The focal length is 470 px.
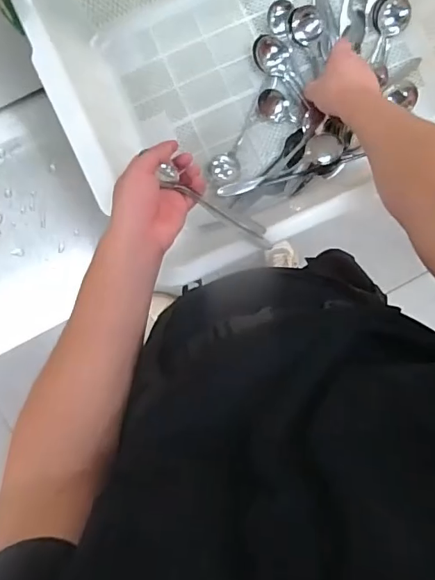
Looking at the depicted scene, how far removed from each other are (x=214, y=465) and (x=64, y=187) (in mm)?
531

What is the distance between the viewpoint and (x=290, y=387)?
31.2 cm

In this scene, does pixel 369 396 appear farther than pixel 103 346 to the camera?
No

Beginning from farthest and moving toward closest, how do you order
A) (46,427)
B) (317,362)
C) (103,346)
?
(103,346) > (46,427) > (317,362)

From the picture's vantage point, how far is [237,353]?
360 mm

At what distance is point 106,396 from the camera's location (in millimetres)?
416

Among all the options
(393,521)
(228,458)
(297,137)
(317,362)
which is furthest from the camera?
(297,137)

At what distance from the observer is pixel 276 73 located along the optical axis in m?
0.657

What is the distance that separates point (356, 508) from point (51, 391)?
0.913 feet

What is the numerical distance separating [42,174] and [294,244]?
40.66 inches

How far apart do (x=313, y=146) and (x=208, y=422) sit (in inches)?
17.75

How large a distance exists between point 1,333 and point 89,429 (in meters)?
0.410

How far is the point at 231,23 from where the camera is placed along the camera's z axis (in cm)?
65.8

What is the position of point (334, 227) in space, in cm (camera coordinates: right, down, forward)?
(39.8, -21.5, 155.9)

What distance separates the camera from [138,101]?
0.674 metres

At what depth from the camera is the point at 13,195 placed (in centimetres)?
70.1

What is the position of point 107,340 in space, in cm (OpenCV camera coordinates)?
(-9.8, 4.4, 43.4)

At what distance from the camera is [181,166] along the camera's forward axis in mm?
559

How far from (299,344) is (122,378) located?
0.563 feet

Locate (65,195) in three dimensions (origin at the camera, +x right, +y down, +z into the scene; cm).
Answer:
(-22.4, -14.1, 69.3)

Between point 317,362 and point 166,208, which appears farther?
point 166,208

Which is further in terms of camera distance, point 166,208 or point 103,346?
point 166,208

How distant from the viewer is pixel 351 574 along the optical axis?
0.657ft
